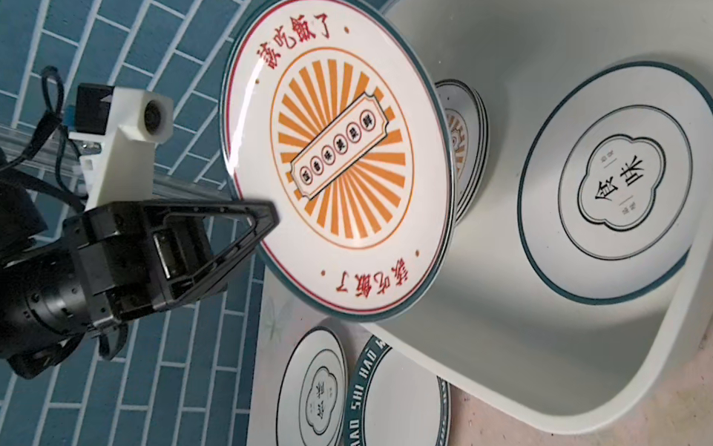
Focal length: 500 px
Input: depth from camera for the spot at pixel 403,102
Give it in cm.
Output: 26.6 centimeters from the camera.
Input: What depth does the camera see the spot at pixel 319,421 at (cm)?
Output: Maybe 66.7 centimeters.
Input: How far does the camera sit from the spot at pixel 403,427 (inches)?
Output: Somewhere near 20.6 inches.
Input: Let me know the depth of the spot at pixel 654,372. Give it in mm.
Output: 224 millimeters.
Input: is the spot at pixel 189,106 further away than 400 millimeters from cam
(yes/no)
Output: yes
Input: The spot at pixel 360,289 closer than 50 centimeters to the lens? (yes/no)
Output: yes
